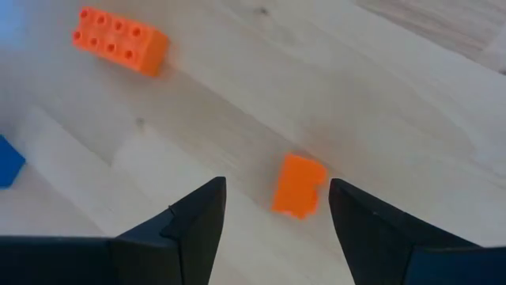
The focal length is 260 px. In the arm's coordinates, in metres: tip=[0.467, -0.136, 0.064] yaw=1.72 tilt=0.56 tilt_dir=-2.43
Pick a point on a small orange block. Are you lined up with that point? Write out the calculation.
Small orange block: pixel (303, 174)
Where the gripper would land: (297, 186)
Gap right in the image ≈ 0.003 m
Gap up in the image ≈ 0.007 m
Image right, in the arm's axes = (cos(yaw), sin(yaw)) = (cos(1.72), sin(1.72)) = (-0.149, 0.989)
Image up, in the arm's axes = (-sin(yaw), cos(yaw)) = (-0.989, -0.149)
Move = gap right × image right + gap up × image up = 0.003 × (-0.149, 0.989) + 0.007 × (-0.989, -0.149) = (-0.007, 0.002) m
Goal = tip + move = (0.467, -0.136) + (-0.007, 0.002) = (0.460, -0.134) m
Distance to move = √((-0.007)² + 0.002²) = 0.007 m
Lined up (within 0.02 m)? 0.007 < 0.02, so yes
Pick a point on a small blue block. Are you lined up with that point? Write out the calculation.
Small blue block: pixel (11, 158)
Where the gripper would land: (297, 186)
Gap right in the image ≈ -0.248 m
Gap up in the image ≈ 0.021 m
Image right, in the arm's axes = (cos(yaw), sin(yaw)) = (cos(1.72), sin(1.72)) = (-0.149, 0.989)
Image up, in the arm's axes = (-sin(yaw), cos(yaw)) = (-0.989, -0.149)
Move = gap right × image right + gap up × image up = -0.248 × (-0.149, 0.989) + 0.021 × (-0.989, -0.149) = (0.016, -0.248) m
Goal = tip + move = (0.467, -0.136) + (0.016, -0.248) = (0.483, -0.384) m
Distance to move = √(0.016² + (-0.248)²) = 0.249 m
Lined up (within 0.02 m)? 0.249 ≥ 0.02, so no
